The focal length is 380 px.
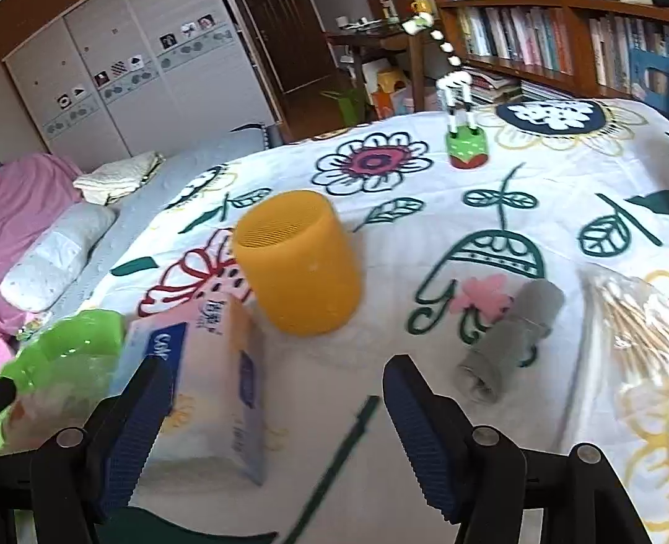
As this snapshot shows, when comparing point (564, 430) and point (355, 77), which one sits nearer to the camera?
point (564, 430)

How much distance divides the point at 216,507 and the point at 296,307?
0.432ft

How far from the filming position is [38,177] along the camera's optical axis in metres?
1.70

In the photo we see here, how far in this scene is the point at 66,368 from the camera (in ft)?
0.77

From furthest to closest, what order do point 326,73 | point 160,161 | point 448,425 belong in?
point 326,73, point 160,161, point 448,425

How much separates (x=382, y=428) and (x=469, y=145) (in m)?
0.29

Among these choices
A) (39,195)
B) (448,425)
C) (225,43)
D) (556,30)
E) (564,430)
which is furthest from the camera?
(225,43)

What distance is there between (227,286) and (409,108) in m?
1.94

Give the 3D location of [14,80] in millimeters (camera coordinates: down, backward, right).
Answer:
(-1921, -2413, -3092)

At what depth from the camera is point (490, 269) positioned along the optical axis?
10.10 inches

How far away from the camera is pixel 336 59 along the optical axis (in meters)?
4.66

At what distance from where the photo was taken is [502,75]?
47.13 inches

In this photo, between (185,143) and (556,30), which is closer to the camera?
(556,30)

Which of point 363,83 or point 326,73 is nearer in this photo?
point 363,83

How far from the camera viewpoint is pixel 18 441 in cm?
18.5

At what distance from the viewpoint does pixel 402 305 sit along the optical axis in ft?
0.84

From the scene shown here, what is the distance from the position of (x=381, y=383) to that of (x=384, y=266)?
10.2 centimetres

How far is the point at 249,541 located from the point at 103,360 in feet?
0.58

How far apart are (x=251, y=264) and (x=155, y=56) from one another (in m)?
3.56

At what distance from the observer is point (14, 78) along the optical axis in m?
2.41

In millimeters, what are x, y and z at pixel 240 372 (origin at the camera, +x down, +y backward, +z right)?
(59, -214, -54)

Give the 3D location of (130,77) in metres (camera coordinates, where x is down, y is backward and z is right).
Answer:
(-1.815, -2.821, -1.831)

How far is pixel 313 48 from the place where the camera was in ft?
15.28
